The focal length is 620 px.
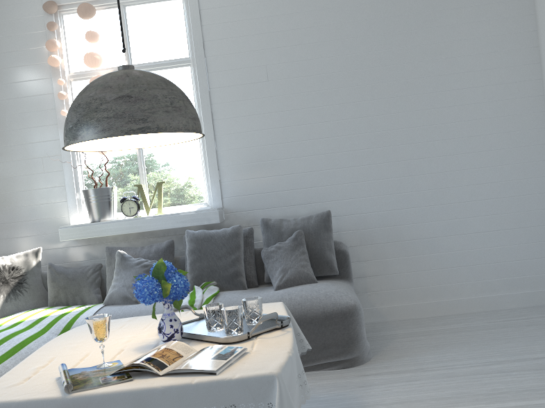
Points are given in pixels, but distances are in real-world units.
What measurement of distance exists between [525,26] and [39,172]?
15.5ft

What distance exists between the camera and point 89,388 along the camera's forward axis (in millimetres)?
2077

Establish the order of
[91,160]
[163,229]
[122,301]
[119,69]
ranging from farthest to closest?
[91,160]
[163,229]
[122,301]
[119,69]

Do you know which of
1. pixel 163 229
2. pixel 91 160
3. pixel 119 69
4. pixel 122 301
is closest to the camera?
pixel 119 69

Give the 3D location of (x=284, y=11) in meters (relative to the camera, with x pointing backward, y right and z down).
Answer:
(-5.74, 0.12, -1.79)

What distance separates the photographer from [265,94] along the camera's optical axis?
5.77 metres

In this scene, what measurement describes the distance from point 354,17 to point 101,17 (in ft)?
7.89

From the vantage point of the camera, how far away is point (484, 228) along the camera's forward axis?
5679mm

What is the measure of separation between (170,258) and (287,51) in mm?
2189

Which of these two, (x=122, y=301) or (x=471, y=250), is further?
(x=471, y=250)

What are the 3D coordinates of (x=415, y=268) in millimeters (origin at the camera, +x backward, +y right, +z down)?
(-5726, 1332, 605)

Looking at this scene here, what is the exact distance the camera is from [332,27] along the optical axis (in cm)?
572

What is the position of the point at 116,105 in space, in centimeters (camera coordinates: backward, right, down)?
(-238, -60, -38)

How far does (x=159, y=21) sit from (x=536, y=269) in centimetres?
423

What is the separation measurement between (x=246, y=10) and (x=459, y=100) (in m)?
2.14

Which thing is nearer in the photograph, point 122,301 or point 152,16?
point 122,301

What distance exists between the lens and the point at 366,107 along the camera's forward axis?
5.72 m

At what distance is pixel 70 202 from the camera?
589 cm

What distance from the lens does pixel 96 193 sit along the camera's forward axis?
562cm

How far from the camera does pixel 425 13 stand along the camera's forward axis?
18.6 feet

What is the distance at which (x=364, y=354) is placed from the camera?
4.46 metres

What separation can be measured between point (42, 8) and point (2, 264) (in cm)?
245

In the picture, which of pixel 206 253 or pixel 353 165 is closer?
pixel 206 253
